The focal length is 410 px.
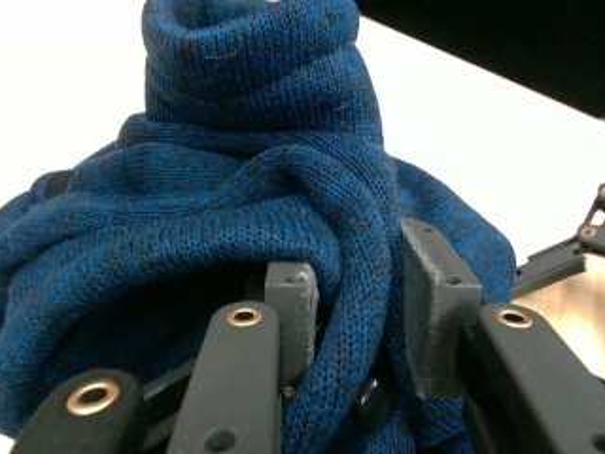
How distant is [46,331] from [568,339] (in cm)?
22.8

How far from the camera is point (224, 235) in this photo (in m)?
0.085

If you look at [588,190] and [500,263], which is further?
[588,190]

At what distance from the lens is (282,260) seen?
85 millimetres

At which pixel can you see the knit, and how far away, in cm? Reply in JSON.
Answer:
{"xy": [362, 313], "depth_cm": 8.2}

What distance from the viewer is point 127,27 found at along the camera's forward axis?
0.294 m

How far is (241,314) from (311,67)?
0.058m

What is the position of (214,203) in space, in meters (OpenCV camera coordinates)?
(-0.020, -0.005, 0.096)

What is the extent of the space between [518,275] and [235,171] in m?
0.159

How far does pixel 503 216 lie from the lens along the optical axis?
0.814 feet

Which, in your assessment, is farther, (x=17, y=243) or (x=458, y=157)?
(x=458, y=157)

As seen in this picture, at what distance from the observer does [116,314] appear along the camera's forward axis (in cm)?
9.1

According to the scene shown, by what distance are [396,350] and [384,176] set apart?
0.133 feet

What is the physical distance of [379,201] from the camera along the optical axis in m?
0.096

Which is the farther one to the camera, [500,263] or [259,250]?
[500,263]

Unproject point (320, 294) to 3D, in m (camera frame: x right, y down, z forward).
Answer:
(0.004, 0.014, 0.086)

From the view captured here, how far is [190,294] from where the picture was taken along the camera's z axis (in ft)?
0.318

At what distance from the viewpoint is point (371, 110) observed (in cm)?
10.6
